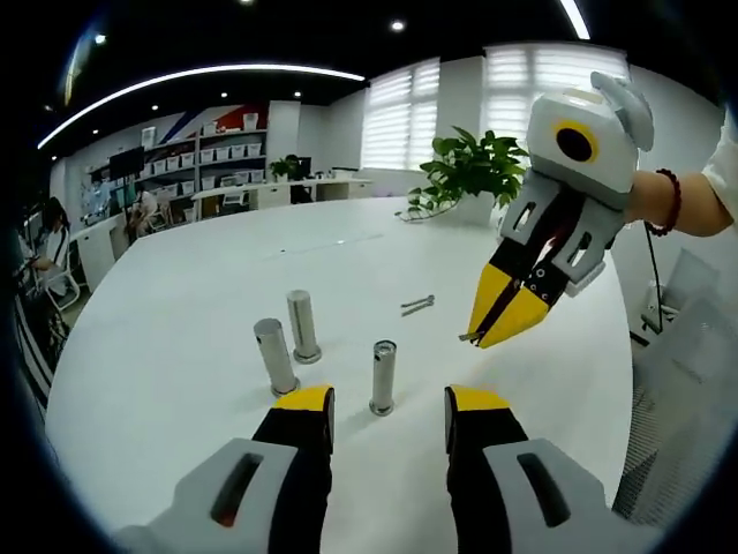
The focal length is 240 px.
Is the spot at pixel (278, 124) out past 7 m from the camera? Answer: no
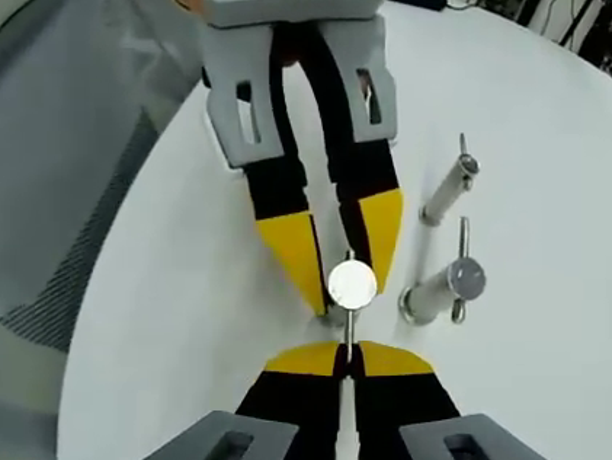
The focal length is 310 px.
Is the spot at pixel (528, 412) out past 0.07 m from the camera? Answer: yes
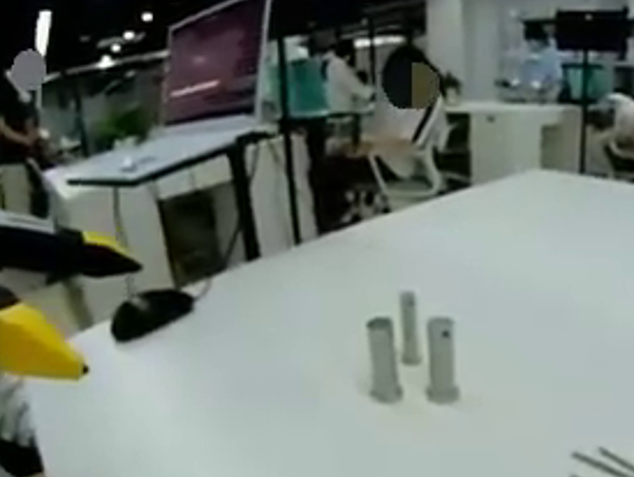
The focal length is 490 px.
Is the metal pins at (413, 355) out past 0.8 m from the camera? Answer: no
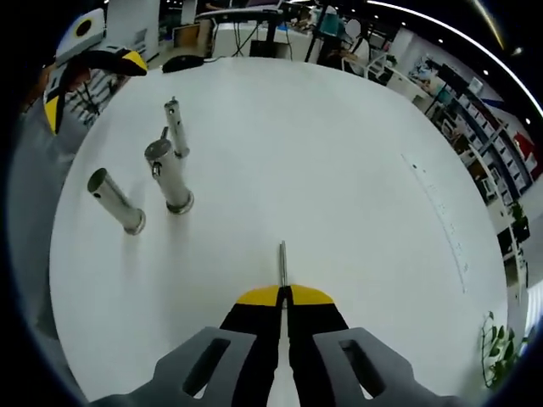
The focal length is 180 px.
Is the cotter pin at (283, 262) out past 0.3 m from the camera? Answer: no
